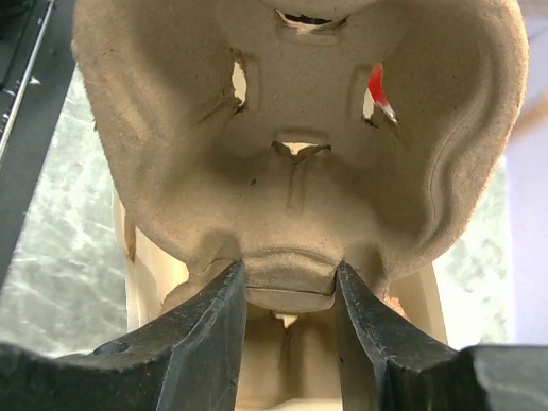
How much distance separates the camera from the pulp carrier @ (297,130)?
136 millimetres
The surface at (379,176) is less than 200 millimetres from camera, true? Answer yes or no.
yes
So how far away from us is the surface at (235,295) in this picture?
118 millimetres
